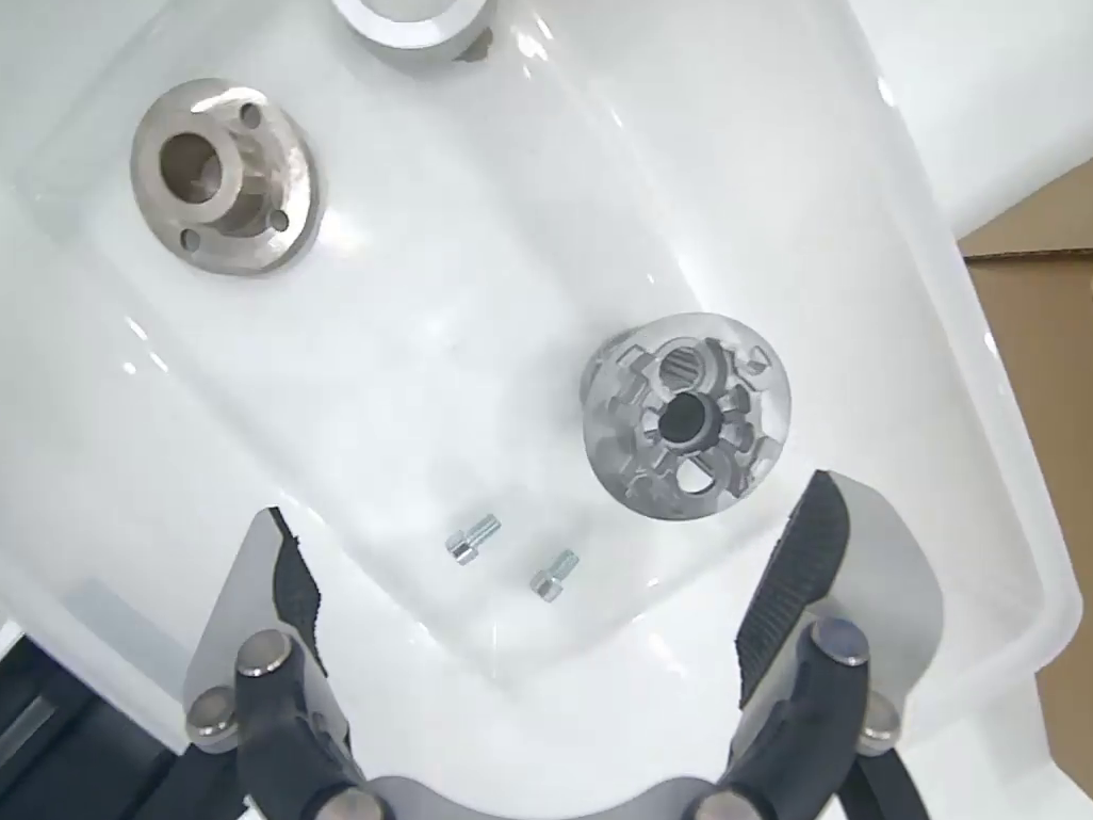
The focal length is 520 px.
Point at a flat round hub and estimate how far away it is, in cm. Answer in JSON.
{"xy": [263, 165], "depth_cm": 15.8}
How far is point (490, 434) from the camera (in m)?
0.20
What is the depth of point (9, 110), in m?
0.15
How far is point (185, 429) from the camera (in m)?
0.19
